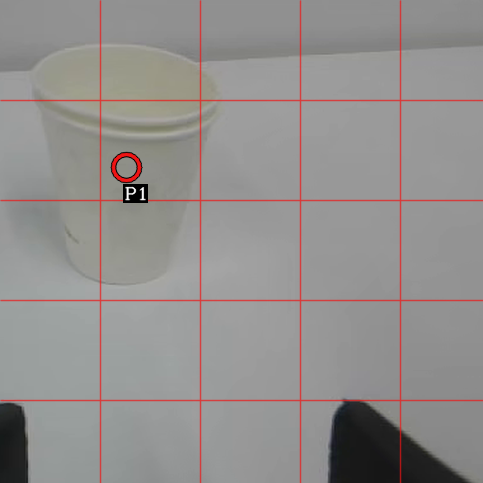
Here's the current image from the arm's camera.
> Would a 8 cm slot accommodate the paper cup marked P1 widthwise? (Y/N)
Y
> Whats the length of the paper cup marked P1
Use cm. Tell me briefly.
The actual length of the paper cup marked P1 is close to 10.5 cm.
